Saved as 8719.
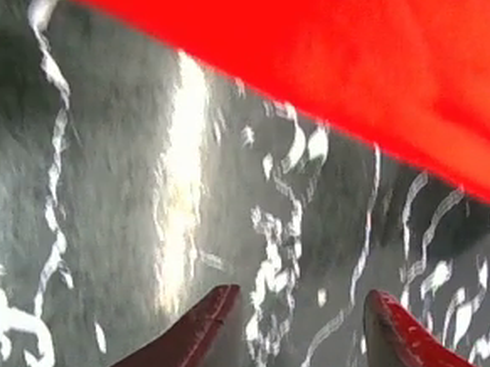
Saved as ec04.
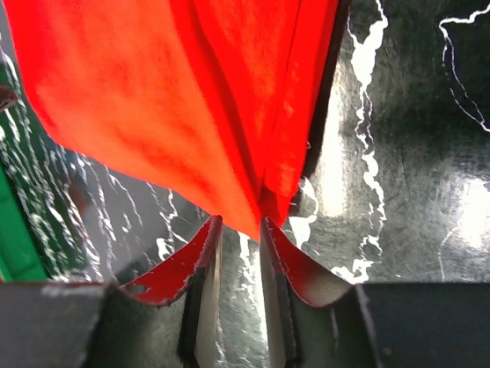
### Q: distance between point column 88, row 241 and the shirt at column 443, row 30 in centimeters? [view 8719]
16.0 centimeters.

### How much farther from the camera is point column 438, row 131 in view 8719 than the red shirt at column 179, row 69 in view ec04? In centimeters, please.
10.7 centimeters.

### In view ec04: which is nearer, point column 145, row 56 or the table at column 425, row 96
The table at column 425, row 96.

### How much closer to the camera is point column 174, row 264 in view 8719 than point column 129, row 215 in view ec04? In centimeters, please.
9.9 centimeters.

